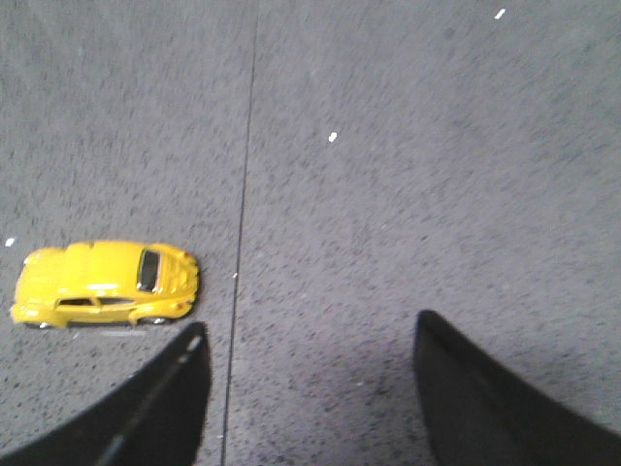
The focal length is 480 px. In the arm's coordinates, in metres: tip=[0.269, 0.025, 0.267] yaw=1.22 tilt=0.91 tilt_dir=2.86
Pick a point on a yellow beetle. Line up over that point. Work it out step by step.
Yellow beetle: at (98, 282)
Where the gripper would land: (349, 440)
Error right in the image ≈ -0.131 m
Error up in the image ≈ 0.078 m
Image right, in the arm's axes = (cos(yaw), sin(yaw)) = (cos(1.22), sin(1.22)) = (0.344, 0.939)
Image up, in the arm's axes = (-sin(yaw), cos(yaw)) = (-0.939, 0.344)
Move = error right × image right + error up × image up = -0.131 × (0.344, 0.939) + 0.078 × (-0.939, 0.344) = (-0.118, -0.096) m
Target = tip + move = (0.269, 0.025) + (-0.118, -0.096) = (0.151, -0.071) m
Distance to move = √((-0.118)² + (-0.096)²) = 0.152 m
Lined up already (within 0.02 m)? 0.152 ≥ 0.02, so no
